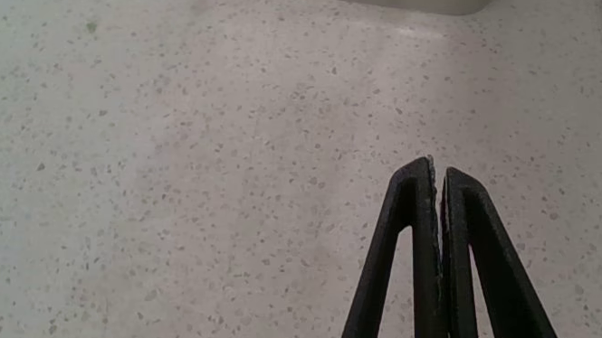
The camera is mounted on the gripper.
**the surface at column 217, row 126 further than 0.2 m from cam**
yes

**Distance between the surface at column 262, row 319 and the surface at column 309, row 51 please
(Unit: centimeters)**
17.5 cm

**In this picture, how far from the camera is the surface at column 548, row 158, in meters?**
0.322 m

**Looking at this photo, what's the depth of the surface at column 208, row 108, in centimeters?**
36.8 cm

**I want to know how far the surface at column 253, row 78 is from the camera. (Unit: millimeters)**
377 mm

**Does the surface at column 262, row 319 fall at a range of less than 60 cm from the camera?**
yes

